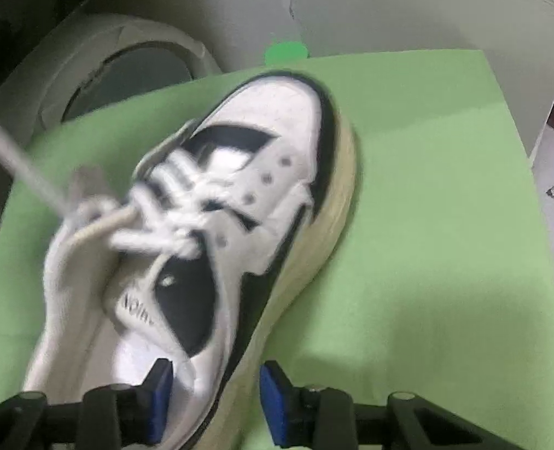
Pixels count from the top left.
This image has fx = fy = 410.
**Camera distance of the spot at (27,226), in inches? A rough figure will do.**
Somewhere near 13 inches.

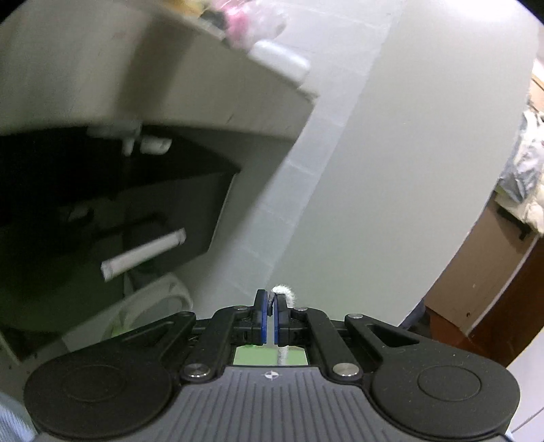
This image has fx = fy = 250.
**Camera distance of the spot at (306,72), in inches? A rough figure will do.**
Somewhere near 12 inches.

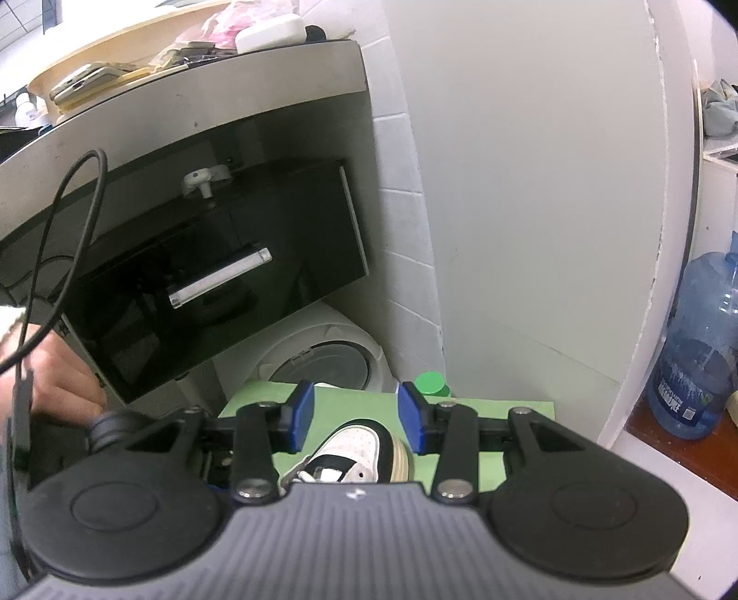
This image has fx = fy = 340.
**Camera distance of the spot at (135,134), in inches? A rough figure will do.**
Somewhere near 10 inches.

